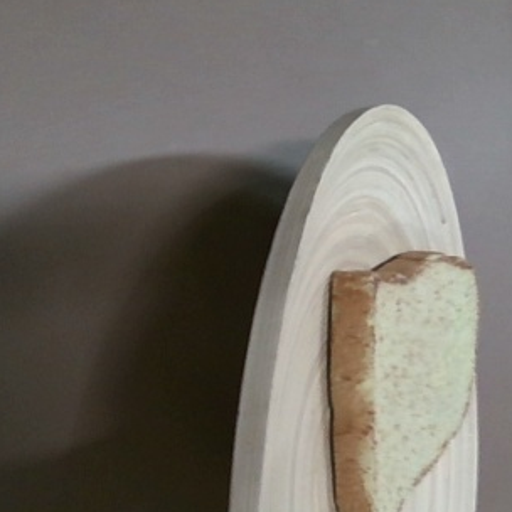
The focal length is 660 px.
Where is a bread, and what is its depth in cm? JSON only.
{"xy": [405, 317], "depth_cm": 20.4}
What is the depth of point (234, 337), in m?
0.292
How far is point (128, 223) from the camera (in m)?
0.254
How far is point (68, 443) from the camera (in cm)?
23.7
